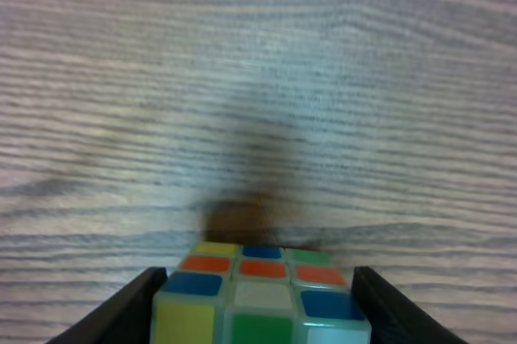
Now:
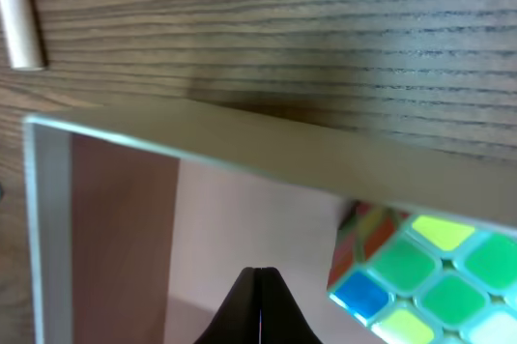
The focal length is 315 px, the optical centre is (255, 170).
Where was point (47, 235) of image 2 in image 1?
out of view
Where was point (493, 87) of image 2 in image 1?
out of view
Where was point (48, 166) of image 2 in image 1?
out of view
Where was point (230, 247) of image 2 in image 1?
out of view
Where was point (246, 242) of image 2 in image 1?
out of view
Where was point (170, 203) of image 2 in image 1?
out of view
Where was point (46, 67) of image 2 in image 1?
out of view
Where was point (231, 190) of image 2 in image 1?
out of view
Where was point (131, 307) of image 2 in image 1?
out of view
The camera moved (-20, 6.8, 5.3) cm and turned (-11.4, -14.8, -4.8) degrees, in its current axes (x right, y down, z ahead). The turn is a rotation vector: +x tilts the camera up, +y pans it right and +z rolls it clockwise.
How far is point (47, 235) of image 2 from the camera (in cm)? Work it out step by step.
Same point in image 1: out of view, so can't triangulate
Estimated depth ≈ 10.5 cm
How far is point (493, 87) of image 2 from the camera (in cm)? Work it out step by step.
Same point in image 1: out of view, so can't triangulate
Estimated depth ≈ 13.4 cm
